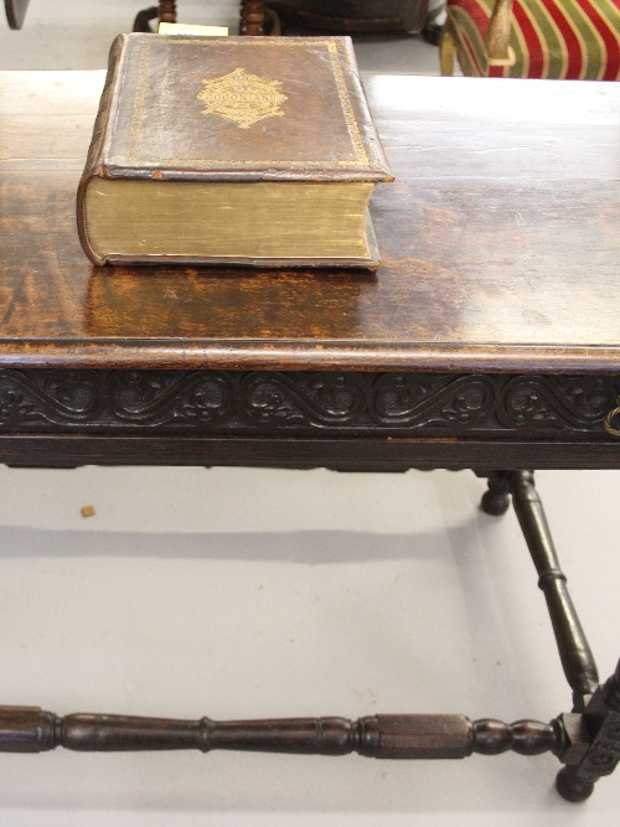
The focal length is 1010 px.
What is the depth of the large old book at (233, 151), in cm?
124.9
